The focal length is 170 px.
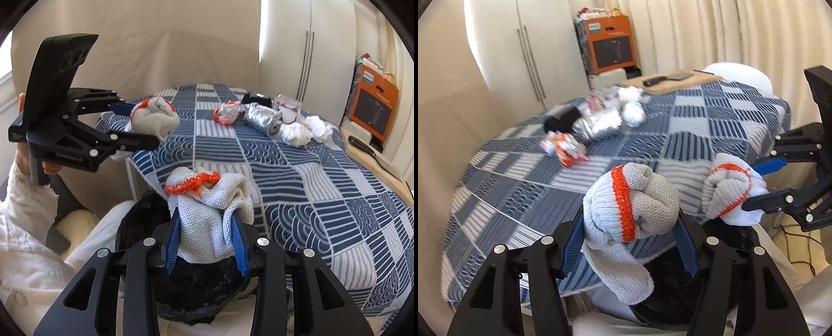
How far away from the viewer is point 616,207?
0.300 ft

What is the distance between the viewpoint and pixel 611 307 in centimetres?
32.0

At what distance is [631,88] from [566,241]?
39.1cm

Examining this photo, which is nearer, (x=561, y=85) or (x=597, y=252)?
(x=597, y=252)

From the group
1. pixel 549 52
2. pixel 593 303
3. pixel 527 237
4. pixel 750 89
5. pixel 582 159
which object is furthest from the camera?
pixel 549 52

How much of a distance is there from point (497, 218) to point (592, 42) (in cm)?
147.8

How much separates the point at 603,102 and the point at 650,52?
130.1cm

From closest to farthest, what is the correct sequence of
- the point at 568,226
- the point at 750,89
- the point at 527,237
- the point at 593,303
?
the point at 568,226 → the point at 527,237 → the point at 593,303 → the point at 750,89

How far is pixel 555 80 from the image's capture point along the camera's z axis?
1386mm

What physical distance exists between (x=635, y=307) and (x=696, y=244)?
19.1 centimetres

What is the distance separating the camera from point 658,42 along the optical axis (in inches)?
42.27

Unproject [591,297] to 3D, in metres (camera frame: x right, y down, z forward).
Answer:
(-0.090, 0.342, 0.351)

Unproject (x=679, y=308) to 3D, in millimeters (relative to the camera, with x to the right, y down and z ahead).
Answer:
(86, 227, 197)

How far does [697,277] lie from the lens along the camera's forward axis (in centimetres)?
6.3

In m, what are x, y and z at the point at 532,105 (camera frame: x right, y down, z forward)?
(-0.883, -0.591, 1.379)

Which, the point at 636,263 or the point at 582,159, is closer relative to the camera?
the point at 636,263

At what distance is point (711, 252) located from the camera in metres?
0.068

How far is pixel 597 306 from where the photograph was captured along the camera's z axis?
1.084 feet

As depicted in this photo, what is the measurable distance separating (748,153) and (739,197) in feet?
0.562

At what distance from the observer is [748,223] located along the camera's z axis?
0.426ft

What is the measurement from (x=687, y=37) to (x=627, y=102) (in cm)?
98.3

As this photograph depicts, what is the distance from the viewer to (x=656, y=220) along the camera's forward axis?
92mm

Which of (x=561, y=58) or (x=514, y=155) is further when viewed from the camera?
(x=561, y=58)
